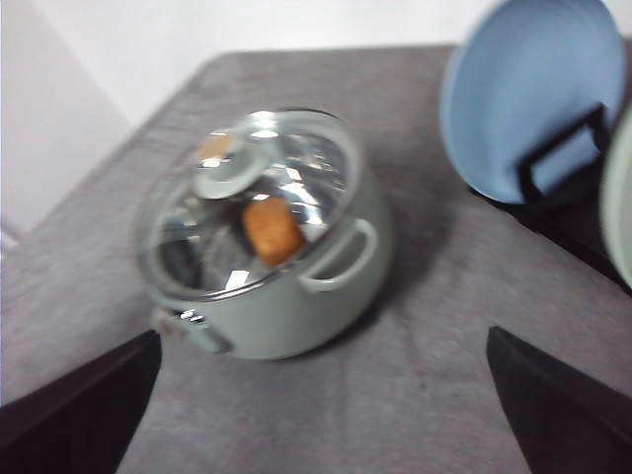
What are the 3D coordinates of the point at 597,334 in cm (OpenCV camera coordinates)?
(22.3, 8.0, 36.6)

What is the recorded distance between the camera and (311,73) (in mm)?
818

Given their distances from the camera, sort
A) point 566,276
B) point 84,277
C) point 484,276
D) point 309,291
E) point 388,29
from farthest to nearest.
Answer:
point 388,29 → point 84,277 → point 484,276 → point 566,276 → point 309,291

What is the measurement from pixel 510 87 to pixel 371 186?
0.17m

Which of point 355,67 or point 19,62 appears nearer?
point 355,67

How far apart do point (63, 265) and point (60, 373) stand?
21.3cm

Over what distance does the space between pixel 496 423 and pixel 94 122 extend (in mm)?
1550

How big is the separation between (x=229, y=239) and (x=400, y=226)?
0.20 metres

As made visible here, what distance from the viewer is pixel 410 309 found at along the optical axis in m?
0.44

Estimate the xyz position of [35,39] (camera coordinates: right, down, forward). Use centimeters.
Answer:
(-83.8, -56.9, 129.2)

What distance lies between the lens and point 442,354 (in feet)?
1.31

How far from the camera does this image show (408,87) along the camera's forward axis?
0.68 m

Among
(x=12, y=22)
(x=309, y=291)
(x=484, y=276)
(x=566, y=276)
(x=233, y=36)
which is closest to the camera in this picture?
(x=309, y=291)

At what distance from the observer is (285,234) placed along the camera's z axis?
44.1cm

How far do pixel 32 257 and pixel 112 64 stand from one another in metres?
0.81

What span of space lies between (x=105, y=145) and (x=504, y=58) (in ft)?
4.82

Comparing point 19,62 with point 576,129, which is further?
point 19,62

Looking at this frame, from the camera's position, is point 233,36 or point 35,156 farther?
point 35,156

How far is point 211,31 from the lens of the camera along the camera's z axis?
39.21 inches

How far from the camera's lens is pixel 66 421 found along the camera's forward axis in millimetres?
77

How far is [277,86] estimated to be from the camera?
833mm

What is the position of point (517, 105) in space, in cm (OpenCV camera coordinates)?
(18.9, -12.7, 43.8)

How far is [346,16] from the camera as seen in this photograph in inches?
30.84
